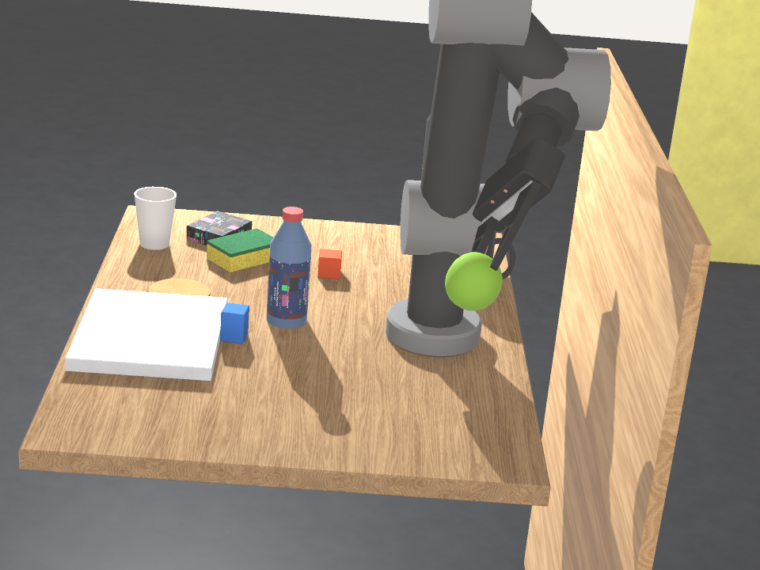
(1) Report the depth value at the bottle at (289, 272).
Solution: about 2.15 m
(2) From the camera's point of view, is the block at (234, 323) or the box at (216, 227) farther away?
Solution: the box
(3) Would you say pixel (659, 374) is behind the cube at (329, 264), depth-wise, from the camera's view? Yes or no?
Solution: no
